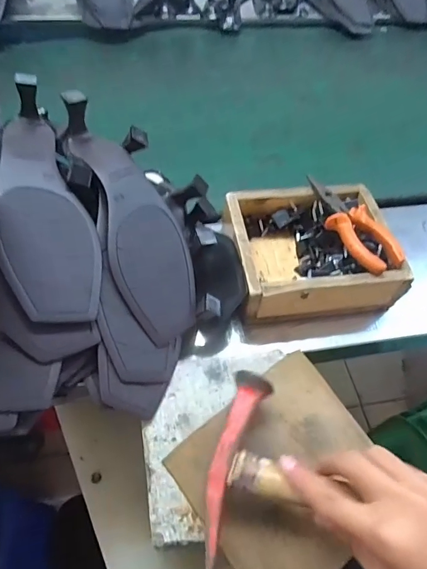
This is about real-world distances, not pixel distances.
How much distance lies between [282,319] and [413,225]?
0.251 metres

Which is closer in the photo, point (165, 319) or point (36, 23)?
point (165, 319)

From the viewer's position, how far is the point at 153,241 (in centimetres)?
39.2

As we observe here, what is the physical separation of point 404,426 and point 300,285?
0.371 metres

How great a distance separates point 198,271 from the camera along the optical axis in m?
0.443

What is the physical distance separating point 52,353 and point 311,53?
2.678 ft

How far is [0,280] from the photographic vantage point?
1.072 feet

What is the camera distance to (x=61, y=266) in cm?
33.9

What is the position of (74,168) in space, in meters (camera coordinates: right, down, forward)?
(-0.127, -0.106, 0.375)

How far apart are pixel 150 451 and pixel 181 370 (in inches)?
3.01

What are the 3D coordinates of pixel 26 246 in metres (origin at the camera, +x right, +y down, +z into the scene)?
(-0.151, -0.031, 0.330)

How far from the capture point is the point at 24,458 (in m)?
0.964

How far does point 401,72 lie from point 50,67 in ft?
2.344

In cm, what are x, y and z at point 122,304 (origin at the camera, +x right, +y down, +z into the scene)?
(-8.1, 1.8, 36.4)

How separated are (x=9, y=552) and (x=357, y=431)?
2.413 ft

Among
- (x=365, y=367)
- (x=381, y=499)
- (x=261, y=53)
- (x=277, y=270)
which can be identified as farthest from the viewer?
(x=365, y=367)

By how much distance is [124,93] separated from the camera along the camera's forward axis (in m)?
0.786

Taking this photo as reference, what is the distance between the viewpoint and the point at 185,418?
1.192 ft

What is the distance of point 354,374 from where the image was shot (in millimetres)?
1300

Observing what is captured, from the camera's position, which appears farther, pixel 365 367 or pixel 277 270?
pixel 365 367

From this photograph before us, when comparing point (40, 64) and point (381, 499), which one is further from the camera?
point (40, 64)

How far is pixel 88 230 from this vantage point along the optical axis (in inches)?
14.25

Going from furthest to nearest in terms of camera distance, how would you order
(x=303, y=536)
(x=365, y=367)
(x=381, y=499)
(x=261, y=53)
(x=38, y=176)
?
(x=365, y=367)
(x=261, y=53)
(x=38, y=176)
(x=303, y=536)
(x=381, y=499)
